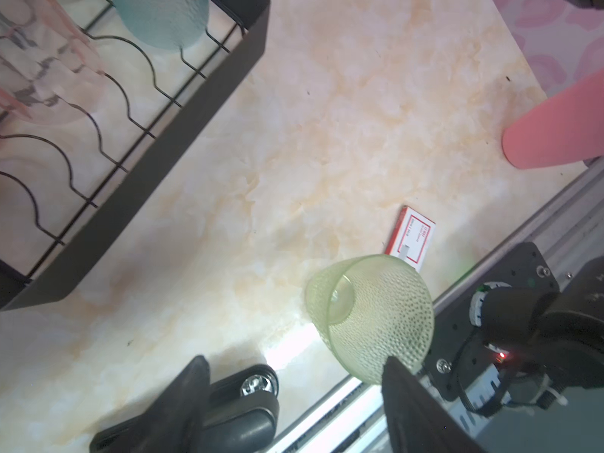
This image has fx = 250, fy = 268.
Question: In a per-half count of items, which half's total, right or left, does the opaque pink cup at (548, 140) add to?
Answer: Right.

Question: A gripper heading camera-right to come level with the opaque pink cup halts here. Which error is this, overshot or stopped short?
Answer: Stopped short.

Question: Starting from the centre of the picture, which direction leads toward the black rack at (9, 288), right or left?
Answer: Left.

